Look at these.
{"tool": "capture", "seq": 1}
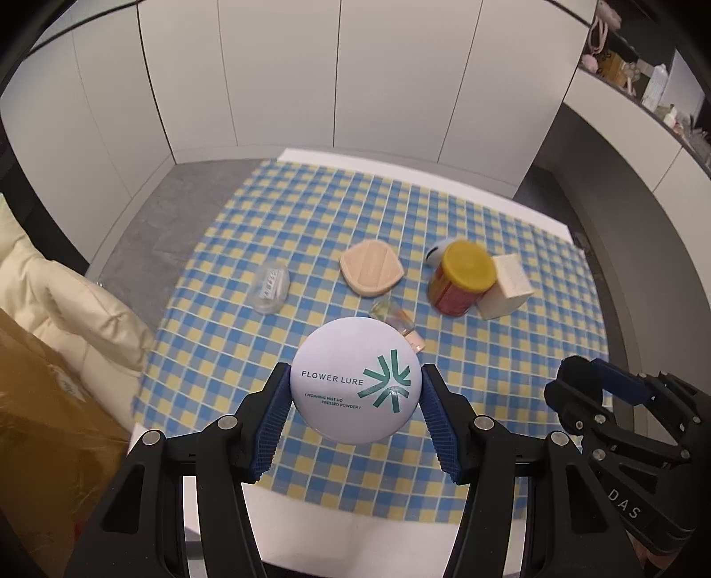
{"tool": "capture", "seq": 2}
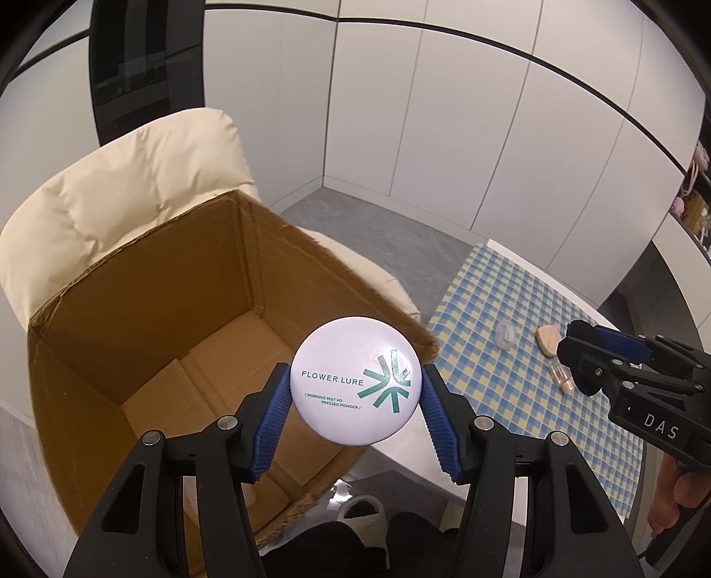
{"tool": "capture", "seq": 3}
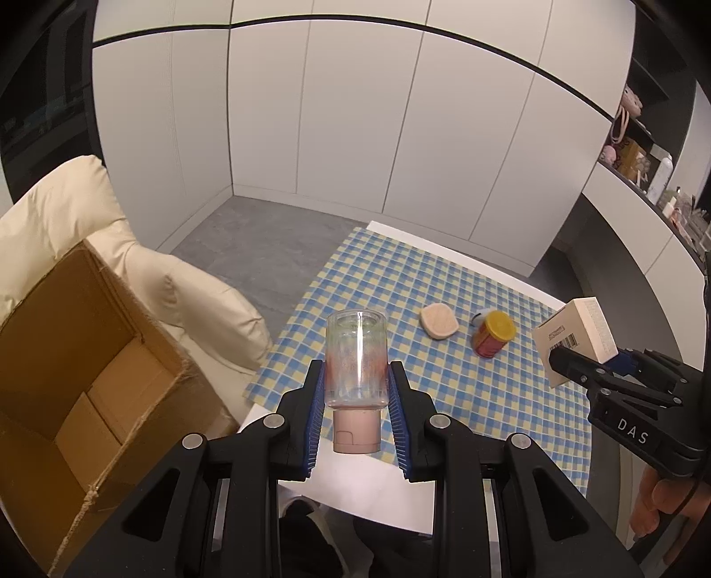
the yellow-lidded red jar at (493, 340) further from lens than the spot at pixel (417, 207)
no
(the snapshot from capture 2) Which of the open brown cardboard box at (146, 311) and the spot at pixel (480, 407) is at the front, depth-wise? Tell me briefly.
Should be the open brown cardboard box at (146, 311).
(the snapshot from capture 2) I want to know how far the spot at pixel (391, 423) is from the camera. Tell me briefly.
About 10 cm from the camera.
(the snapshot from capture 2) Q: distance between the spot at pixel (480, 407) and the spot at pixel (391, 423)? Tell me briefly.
Straight line: 29 cm.
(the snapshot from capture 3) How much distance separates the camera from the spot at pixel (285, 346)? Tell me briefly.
The spot at pixel (285, 346) sits about 37 cm away.
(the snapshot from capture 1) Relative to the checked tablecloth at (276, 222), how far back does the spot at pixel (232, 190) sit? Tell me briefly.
Around 69 cm, I think.
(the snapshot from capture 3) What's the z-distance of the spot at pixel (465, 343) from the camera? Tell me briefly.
Depth: 42 cm.
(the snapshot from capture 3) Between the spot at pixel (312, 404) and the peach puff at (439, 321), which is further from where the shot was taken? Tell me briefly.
Probably the peach puff at (439, 321).
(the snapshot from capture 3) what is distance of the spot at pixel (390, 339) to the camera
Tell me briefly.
It's roughly 41 cm from the lens.
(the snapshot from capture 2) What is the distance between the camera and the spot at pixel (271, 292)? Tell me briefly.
It's roughly 36 cm from the lens.
